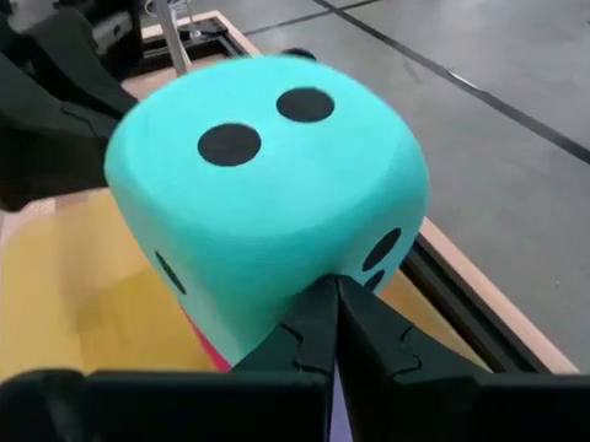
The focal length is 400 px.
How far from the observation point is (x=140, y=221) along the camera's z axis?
4.43 inches

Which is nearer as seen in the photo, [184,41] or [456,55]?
[184,41]

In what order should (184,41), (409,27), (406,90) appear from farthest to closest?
1. (409,27)
2. (406,90)
3. (184,41)

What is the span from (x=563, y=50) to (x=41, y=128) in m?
2.727

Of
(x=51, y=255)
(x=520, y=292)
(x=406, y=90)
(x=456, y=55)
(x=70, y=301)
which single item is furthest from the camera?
(x=456, y=55)

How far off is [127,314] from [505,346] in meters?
0.232

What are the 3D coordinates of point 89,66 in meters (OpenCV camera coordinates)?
(-0.078, -0.059, 0.152)

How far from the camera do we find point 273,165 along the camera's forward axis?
4.40 inches

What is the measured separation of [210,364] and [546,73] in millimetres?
2399

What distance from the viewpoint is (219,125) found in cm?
12.2

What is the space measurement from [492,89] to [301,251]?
87.81 inches

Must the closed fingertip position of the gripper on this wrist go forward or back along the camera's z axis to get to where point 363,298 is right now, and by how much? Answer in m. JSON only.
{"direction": "back", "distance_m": 0.022}

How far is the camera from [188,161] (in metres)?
0.113

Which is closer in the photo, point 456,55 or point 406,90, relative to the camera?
point 406,90

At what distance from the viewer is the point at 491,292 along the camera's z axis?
239mm

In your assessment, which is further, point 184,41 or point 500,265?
point 500,265

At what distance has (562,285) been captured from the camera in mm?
1188

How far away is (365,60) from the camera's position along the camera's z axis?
2.323 metres

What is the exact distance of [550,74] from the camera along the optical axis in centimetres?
202.0

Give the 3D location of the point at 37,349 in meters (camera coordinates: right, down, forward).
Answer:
(-0.164, 0.082, 0.253)

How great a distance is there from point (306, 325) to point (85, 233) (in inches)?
11.95

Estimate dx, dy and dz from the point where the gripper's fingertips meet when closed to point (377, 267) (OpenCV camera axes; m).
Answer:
(0.013, -0.005, 0.009)

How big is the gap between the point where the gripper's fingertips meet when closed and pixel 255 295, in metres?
0.022

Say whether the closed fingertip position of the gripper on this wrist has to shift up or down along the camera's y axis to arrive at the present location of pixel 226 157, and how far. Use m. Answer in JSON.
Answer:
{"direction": "up", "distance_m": 0.037}

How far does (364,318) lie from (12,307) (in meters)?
0.294

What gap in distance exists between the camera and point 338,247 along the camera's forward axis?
102 mm

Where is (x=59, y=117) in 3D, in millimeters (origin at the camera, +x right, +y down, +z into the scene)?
(-81, -36, 137)
